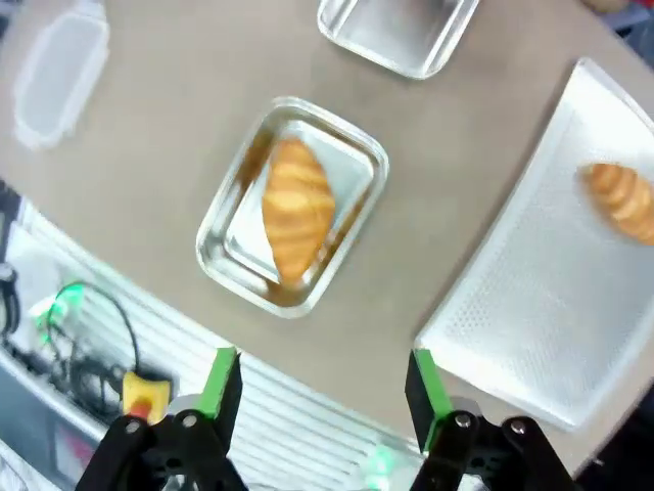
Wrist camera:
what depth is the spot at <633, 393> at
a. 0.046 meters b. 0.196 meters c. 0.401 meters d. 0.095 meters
c

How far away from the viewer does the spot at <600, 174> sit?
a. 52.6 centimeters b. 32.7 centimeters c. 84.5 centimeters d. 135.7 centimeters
b

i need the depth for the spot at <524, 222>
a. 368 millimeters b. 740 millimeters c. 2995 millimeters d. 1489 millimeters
a

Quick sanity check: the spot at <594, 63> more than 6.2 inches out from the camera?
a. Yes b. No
a

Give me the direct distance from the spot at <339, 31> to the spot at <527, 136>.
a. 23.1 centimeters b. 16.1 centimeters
a

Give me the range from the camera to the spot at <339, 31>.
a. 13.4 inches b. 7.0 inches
a

